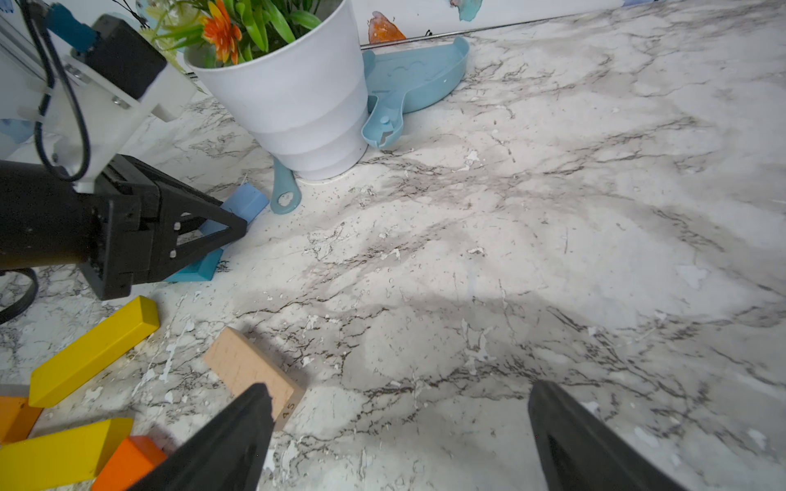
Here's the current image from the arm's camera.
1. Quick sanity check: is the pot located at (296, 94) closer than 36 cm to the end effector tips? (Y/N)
Y
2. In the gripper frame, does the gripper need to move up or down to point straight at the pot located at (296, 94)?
up
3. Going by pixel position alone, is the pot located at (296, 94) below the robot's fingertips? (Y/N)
N
